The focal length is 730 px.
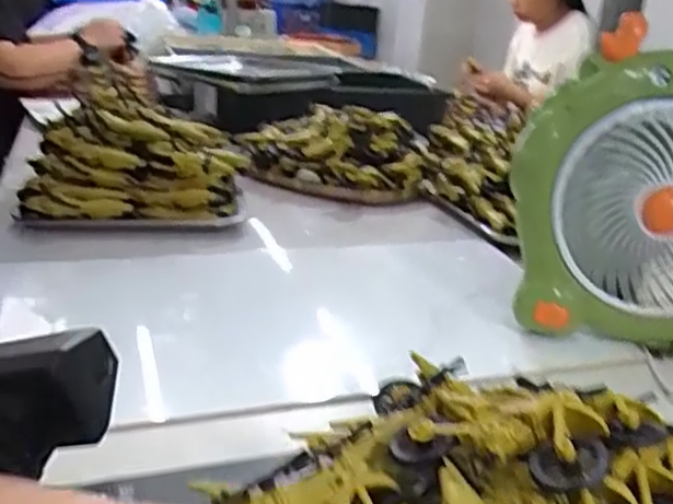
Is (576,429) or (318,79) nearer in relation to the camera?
(576,429)

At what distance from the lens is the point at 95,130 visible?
0.82 meters

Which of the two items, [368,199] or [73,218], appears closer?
[73,218]

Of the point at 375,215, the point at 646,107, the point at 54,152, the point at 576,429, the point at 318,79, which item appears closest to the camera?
the point at 576,429

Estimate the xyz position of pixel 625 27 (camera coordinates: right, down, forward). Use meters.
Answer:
(0.251, -0.195, 0.613)

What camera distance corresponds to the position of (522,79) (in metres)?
2.04

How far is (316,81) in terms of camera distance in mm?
1342

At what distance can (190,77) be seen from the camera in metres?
1.37

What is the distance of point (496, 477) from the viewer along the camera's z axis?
37.0 centimetres

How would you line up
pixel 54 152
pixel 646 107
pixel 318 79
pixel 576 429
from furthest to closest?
pixel 318 79 > pixel 54 152 > pixel 646 107 > pixel 576 429

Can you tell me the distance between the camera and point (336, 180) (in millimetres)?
999

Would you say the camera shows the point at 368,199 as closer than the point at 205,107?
Yes

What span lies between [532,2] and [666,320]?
1571mm

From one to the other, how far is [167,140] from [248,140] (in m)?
0.24

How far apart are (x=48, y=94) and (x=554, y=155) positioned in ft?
3.83

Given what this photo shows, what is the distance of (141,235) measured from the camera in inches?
32.02

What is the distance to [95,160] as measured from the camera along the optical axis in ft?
2.63

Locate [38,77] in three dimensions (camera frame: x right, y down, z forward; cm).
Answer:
(-57.0, -33.7, 144.6)

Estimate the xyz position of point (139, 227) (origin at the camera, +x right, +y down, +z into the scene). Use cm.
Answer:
(-21.5, -2.7, 81.7)

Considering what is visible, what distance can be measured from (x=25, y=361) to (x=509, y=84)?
2008 mm

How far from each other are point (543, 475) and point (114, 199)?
23.84 inches

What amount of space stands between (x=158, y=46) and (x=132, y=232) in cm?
90.5

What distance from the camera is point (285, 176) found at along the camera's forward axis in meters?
1.05
